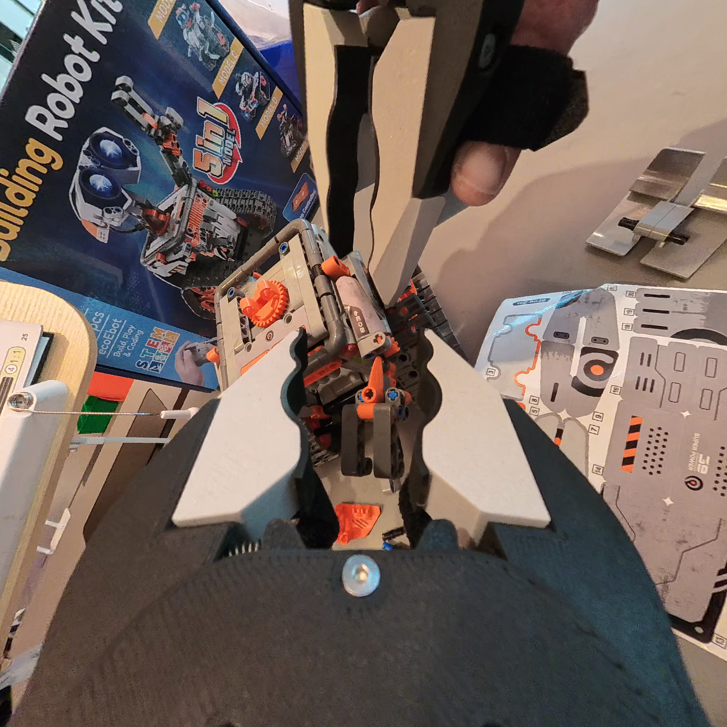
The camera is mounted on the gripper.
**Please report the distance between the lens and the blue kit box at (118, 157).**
The blue kit box at (118, 157) sits about 0.238m away.

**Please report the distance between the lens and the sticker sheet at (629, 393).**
The sticker sheet at (629, 393) sits about 0.157m away.

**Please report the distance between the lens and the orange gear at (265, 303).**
The orange gear at (265, 303) sits about 0.183m away.

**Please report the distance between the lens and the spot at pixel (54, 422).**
The spot at pixel (54, 422) sits about 0.190m away.

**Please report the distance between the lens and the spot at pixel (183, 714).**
The spot at pixel (183, 714) sits about 0.037m away.

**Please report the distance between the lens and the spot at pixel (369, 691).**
The spot at pixel (369, 691) sits about 0.038m away.

